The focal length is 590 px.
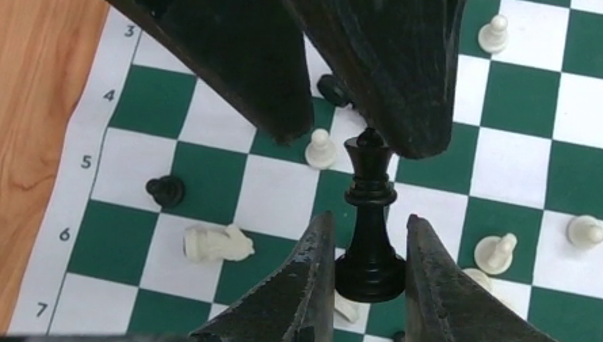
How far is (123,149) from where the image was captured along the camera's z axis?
0.310m

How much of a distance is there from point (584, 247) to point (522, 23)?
0.394 ft

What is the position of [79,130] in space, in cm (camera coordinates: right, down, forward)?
(-11.1, -2.1, 31.4)

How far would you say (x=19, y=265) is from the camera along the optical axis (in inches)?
12.10

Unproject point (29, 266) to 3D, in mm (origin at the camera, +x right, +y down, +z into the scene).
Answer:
(-131, 46, 304)

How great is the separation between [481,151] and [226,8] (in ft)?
0.611

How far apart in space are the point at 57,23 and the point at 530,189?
0.265 meters

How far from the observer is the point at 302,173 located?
0.295 meters

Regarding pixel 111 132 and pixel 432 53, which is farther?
pixel 111 132

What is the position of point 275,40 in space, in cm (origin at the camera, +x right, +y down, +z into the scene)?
(-0.6, -3.2, 14.4)

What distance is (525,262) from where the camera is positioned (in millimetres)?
271

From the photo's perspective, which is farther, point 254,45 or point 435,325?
point 254,45

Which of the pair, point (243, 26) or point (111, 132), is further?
point (111, 132)

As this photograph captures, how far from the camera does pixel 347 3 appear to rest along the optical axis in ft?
0.304

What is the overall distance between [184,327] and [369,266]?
0.177 metres

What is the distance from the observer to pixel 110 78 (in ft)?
1.053

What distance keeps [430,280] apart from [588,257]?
204 mm

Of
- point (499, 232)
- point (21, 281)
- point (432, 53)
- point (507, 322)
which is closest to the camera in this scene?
point (507, 322)

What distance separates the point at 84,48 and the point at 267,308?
0.907 ft

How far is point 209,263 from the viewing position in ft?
0.959

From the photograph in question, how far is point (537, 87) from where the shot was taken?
0.288 m

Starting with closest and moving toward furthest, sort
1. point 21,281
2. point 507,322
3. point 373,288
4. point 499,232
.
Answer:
point 507,322
point 373,288
point 499,232
point 21,281

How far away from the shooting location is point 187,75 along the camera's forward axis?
0.316 m
